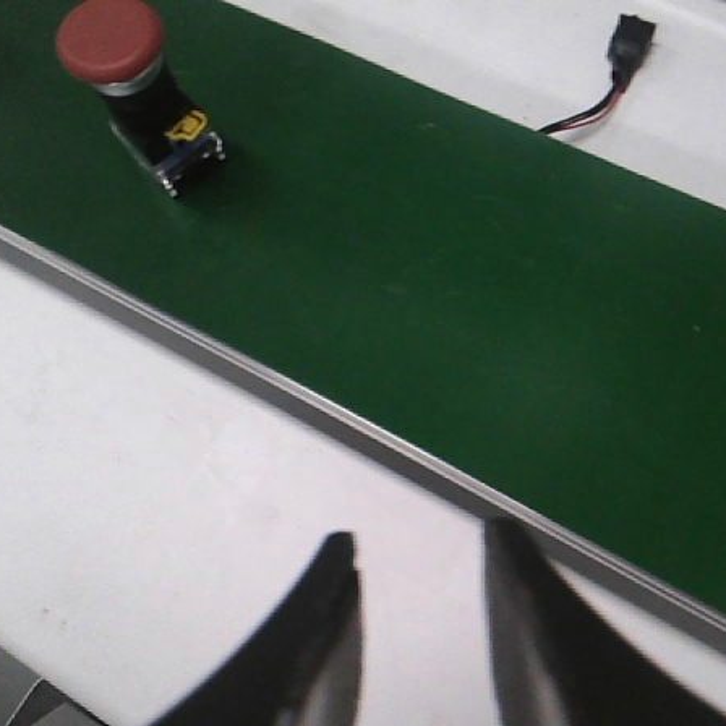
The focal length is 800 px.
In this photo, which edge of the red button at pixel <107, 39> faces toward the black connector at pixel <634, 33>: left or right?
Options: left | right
right

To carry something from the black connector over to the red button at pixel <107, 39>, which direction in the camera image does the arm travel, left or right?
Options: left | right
left

